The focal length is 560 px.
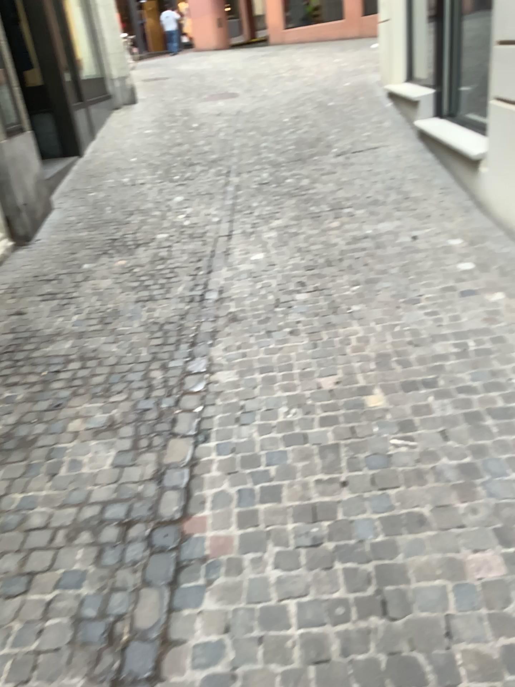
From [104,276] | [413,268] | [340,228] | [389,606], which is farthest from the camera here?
[340,228]

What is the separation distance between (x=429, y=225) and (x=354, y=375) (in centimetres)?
240

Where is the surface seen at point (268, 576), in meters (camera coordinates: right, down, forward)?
(0.04, 0.79, 1.85)

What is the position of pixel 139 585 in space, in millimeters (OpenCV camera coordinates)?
(-392, 836, 1895)

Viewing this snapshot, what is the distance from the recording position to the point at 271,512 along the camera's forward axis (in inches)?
82.7

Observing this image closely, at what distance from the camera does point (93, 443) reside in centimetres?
264

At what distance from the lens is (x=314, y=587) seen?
1785 millimetres

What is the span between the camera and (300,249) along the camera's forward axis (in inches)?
180

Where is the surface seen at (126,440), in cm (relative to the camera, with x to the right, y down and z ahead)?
(-61, 49, 263)

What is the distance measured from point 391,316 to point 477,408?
3.27ft

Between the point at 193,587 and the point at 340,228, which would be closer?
the point at 193,587

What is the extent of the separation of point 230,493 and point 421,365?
1.20 meters

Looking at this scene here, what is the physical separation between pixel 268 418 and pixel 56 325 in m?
1.98

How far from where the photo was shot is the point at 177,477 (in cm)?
235

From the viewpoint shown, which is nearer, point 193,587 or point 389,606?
point 389,606

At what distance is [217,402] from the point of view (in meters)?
2.81

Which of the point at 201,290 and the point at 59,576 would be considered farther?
the point at 201,290

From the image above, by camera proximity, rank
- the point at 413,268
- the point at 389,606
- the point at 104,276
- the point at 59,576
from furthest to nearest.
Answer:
the point at 104,276 → the point at 413,268 → the point at 59,576 → the point at 389,606

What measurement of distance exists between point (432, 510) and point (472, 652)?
0.52 m

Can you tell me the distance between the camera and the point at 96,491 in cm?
234

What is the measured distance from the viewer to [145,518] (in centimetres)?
217

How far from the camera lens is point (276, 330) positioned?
340cm

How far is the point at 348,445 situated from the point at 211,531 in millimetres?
681
